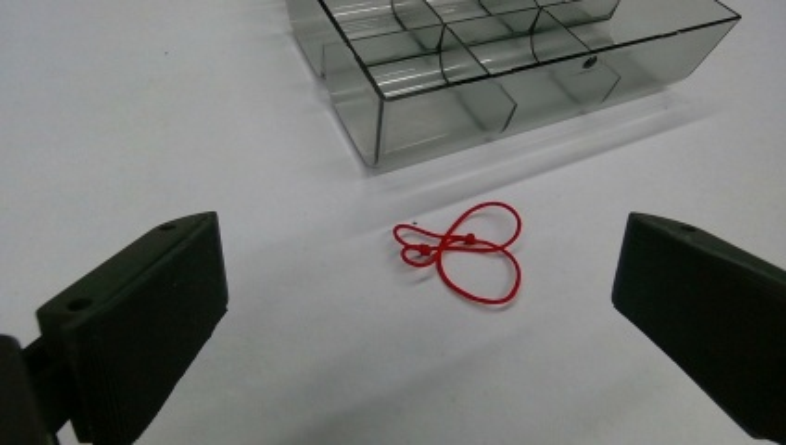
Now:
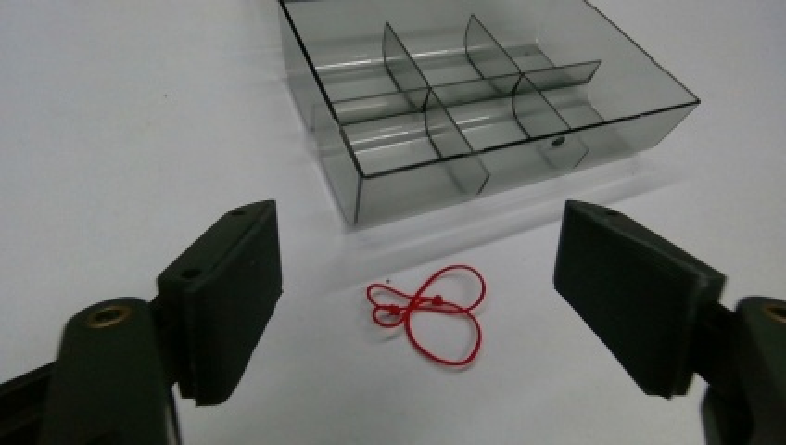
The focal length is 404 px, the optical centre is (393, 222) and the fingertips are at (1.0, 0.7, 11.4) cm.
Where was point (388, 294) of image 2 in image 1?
[417, 235]
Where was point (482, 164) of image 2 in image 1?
[508, 93]
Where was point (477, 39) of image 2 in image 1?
out of view
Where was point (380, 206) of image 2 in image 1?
[401, 148]
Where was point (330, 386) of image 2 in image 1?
[362, 330]
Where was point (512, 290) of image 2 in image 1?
[549, 226]
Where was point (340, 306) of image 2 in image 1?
[365, 249]
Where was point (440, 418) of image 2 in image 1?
[483, 358]
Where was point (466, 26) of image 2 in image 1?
out of view
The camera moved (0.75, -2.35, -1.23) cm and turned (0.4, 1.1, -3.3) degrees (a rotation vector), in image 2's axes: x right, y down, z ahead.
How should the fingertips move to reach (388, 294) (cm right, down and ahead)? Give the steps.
In image 1: (417, 235)
Lens distortion: small
Without the rotation = (417, 235) rotated by (-0.4, -1.1, 3.3) degrees = (408, 239)
Shift in y = 239 - 294 = -55 px
Pixels from centre = 239 - 222 = 17 px
Depth = (focal length · move down - pixels from centre · move ahead) / shift = (404 · (-2.35) - 17 · (-1.23)) / (-55) = (-949.4 - (-20.91)) / (-55) = -928.49 / (-55) = 16.9 cm
Right of the camera = (x - centre x) · depth / focal length = (388 - 393) · 16.9 / 404 = -0.2 cm
Down from the camera = (y - centre y) · depth / focal length = (294 - 222) · 16.9 / 404 = 3.0 cm
Offset = (right, down, depth) - fingertips = (-0.2, 3.0, 16.9) - (1.0, 0.7, 11.4) = (-1.2, 2.3, 5.5) cm
If I closed now, would that point be between the fingertips? no
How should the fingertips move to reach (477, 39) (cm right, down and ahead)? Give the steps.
In image 1: out of view, so can't triangulate
Depth by eye ≈ 25.2 cm
Right of the camera = (x - centre x) · depth / focal length = (477 - 393) · 25.2 / 404 = 5.2 cm
Down from the camera = (y - centre y) · depth / focal length = (39 - 222) · 25.2 / 404 = -11.4 cm
Offset = (right, down, depth) - fingertips = (5.2, -11.4, 25.2) - (1.0, 0.7, 11.4) = (4.2, -12.1, 13.8) cm
If I closed now, would that point be between the fingertips? no
